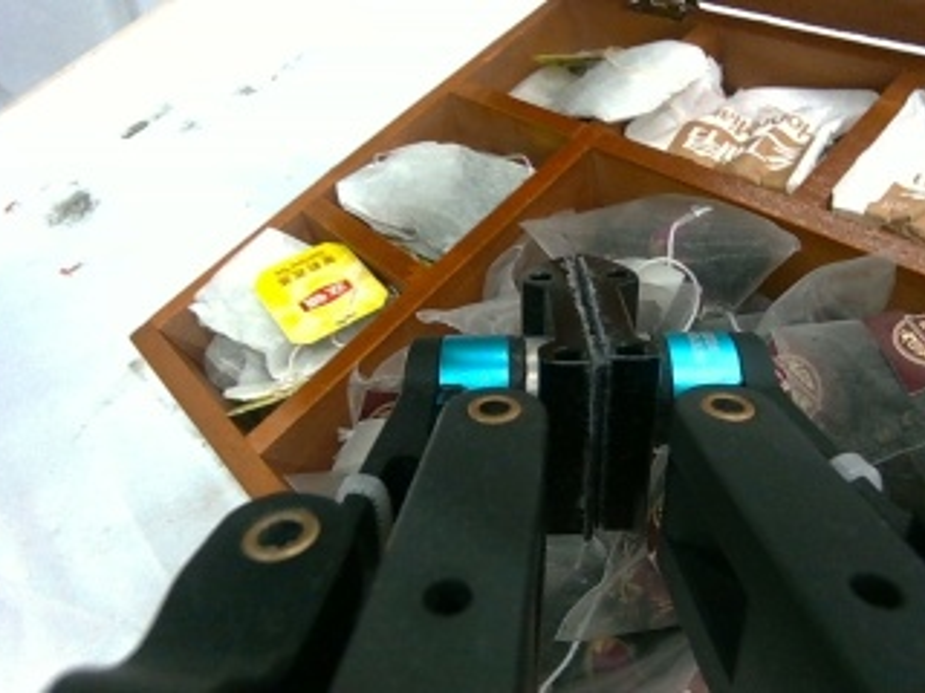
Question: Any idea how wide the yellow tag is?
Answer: 27mm

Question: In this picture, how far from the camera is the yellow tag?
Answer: 168mm

